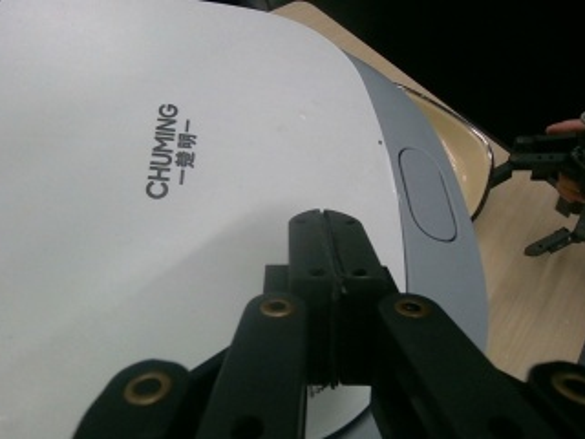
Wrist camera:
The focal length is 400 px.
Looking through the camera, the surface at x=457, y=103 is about 55.4 in away.
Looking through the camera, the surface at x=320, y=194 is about 5.2 in away.
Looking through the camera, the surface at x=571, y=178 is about 15.7 in away.
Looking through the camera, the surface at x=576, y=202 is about 16.0 in away.
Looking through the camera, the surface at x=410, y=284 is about 4.8 in away.
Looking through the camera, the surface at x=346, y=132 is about 6.0 in away.
